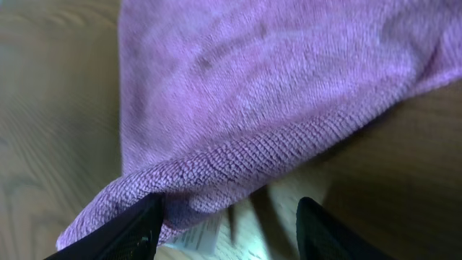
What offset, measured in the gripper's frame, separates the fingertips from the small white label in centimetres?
1.9 left, 4.5 down, 2.5 forward

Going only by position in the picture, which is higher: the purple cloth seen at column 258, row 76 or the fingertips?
the purple cloth seen at column 258, row 76

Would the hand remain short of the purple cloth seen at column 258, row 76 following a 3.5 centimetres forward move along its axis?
yes

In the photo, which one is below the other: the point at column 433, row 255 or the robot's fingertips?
the point at column 433, row 255

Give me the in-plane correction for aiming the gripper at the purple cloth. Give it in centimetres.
1.6 right, 4.4 up

